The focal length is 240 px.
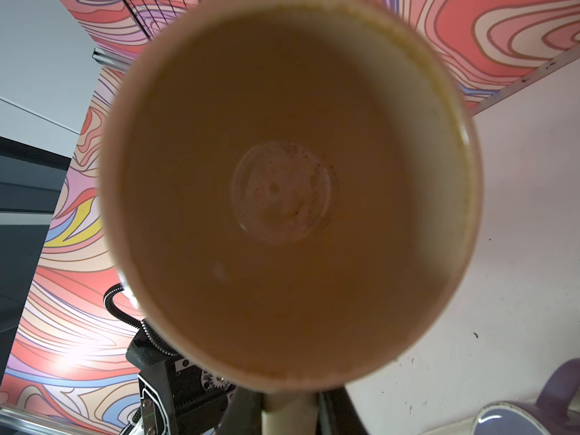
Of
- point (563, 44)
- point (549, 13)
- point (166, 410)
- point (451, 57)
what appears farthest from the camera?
point (451, 57)

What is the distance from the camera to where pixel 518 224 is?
0.30 m

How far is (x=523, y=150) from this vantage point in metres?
0.32

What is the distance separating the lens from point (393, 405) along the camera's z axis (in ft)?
1.38

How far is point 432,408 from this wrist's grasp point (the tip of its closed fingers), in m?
0.37

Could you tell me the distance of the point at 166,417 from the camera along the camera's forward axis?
0.18 meters

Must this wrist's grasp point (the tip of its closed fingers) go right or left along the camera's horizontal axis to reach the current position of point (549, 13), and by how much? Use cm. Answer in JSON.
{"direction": "right", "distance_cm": 30.8}

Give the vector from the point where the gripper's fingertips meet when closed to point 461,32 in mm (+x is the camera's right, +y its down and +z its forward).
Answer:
(246, -296, 254)

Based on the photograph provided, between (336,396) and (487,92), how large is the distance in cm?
54.4

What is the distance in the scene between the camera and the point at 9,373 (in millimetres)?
704

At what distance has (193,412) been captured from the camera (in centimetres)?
22.2

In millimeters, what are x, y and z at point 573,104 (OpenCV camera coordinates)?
(314, -118, 277)

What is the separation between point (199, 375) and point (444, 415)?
1.034ft

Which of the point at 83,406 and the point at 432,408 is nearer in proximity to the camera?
the point at 432,408

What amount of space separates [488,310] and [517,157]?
0.623 feet

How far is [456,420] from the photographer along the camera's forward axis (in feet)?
0.99

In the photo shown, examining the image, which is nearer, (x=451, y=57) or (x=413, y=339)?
(x=413, y=339)

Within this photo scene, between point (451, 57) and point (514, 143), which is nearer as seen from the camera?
point (514, 143)

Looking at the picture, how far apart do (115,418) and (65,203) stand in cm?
62.6

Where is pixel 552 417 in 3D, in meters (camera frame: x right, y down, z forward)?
(0.166, 0.117, 0.157)

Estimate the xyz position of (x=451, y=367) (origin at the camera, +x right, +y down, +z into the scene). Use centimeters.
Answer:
(21.6, 18.7, 33.0)

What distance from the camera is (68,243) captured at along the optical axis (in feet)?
2.36

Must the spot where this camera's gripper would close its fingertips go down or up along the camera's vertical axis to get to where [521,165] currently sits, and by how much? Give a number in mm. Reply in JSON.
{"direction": "up", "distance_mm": 112}

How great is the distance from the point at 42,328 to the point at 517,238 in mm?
1130

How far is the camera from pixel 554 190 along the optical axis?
27.0cm

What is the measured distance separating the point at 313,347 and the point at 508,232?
0.35m

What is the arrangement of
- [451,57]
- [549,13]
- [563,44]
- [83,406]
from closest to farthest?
1. [549,13]
2. [563,44]
3. [451,57]
4. [83,406]
